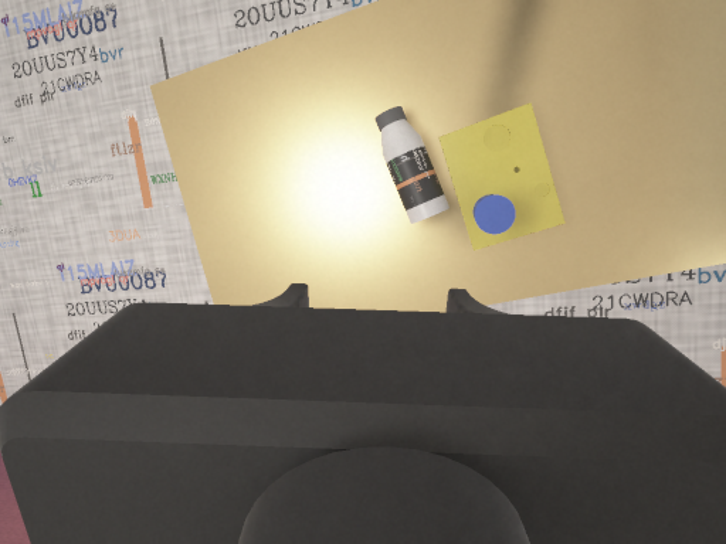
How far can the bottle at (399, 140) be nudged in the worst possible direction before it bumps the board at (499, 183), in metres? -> 0.01 metres
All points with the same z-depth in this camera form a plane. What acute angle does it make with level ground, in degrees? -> 16 deg
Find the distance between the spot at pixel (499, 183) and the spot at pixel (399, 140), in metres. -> 0.11 metres
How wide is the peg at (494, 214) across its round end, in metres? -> 0.03 metres
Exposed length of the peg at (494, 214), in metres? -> 0.06 metres
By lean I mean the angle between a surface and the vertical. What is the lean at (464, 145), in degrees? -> 90 deg
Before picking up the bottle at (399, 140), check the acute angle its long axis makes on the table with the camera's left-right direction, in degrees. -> 66 deg
